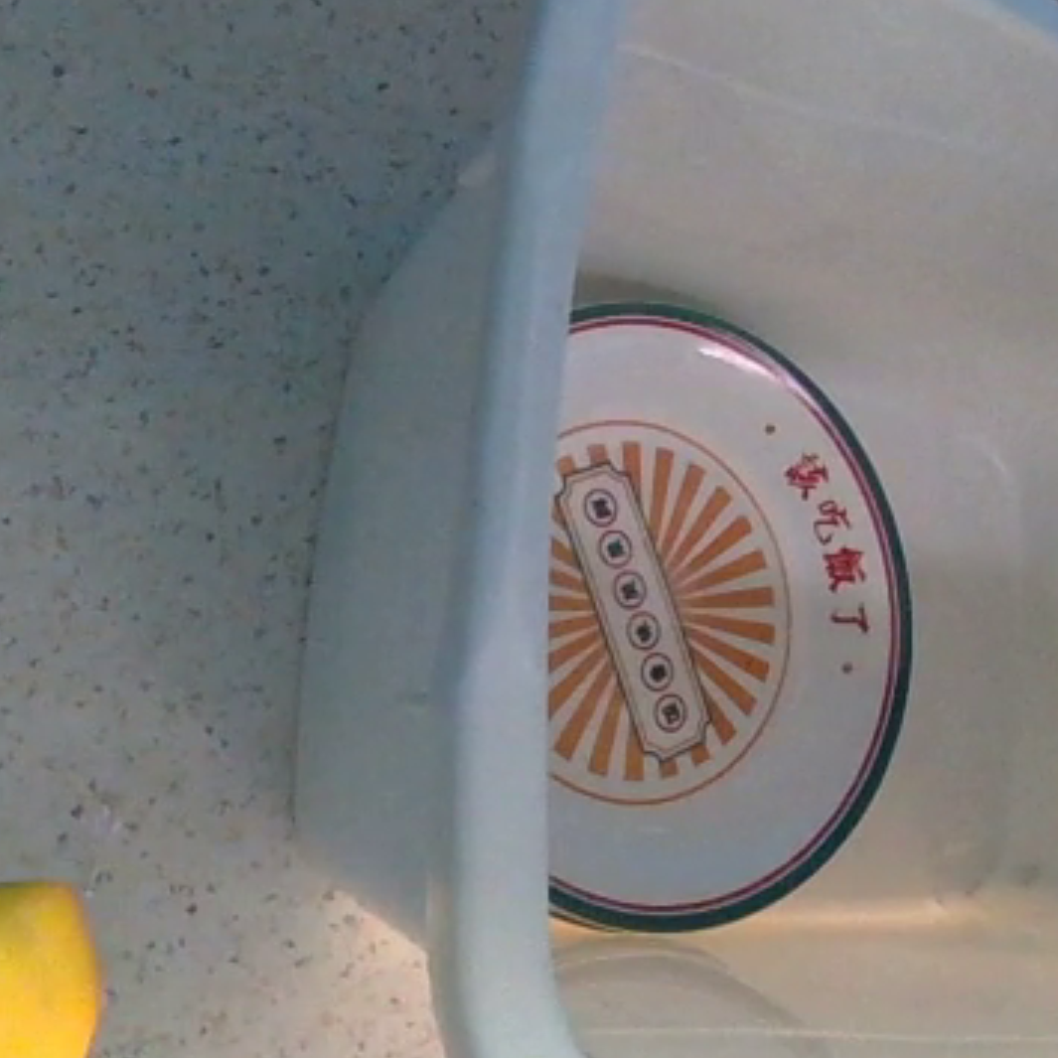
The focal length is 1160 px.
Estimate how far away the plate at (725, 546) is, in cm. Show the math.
Actual size ≈ 17.5 cm
Edges: (730, 326), (730, 919)
Size in the image = 919 - 326 = 593 px
Distance from the camera = focal length * actual size / size in the image = 1160 * 17.5 / 593 = 34.2 cm
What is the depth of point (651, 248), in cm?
33.8
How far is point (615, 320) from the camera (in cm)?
33.9
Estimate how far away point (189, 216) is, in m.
0.321
